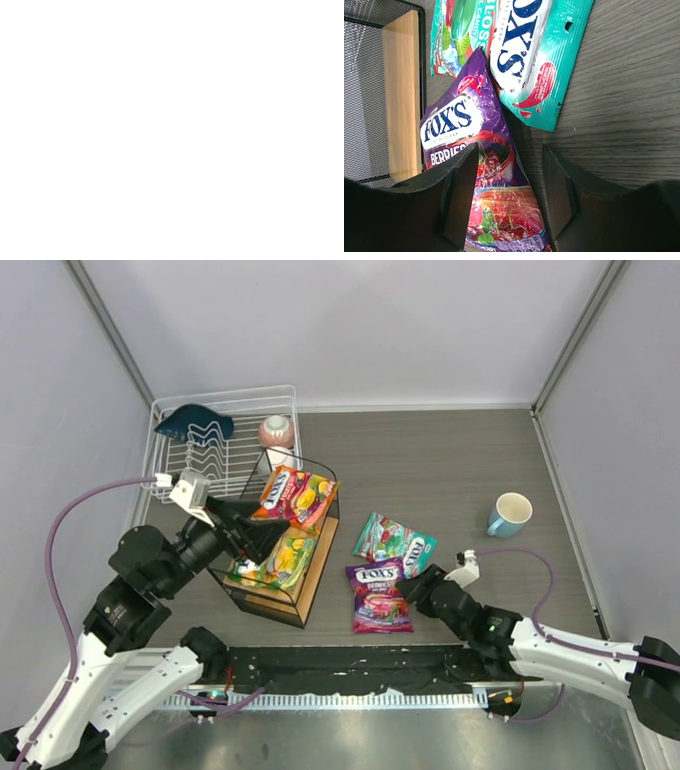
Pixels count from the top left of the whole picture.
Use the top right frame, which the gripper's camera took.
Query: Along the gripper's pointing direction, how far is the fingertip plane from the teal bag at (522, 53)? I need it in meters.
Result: 0.037 m.
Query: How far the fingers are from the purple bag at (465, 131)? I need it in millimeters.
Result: 38 mm.
